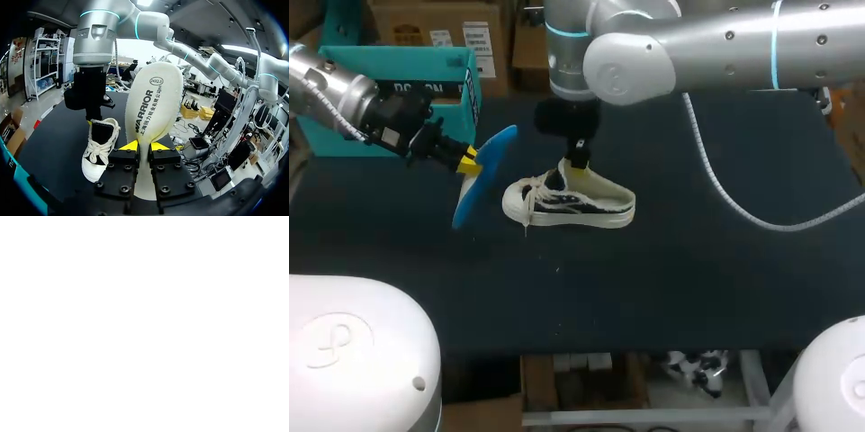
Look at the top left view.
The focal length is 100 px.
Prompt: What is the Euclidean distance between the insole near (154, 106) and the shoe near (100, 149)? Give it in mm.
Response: About 206 millimeters apart.

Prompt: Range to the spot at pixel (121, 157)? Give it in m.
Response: Roughly 0.074 meters from the viewpoint.

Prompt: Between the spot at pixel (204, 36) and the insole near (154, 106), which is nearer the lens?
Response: The insole near (154, 106), it seems.

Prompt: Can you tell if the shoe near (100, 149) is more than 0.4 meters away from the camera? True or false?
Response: false

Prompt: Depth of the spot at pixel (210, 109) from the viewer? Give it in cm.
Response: Approximately 260.6 centimeters.

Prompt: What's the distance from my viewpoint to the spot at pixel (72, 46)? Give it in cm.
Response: Looks like 248.7 centimeters.

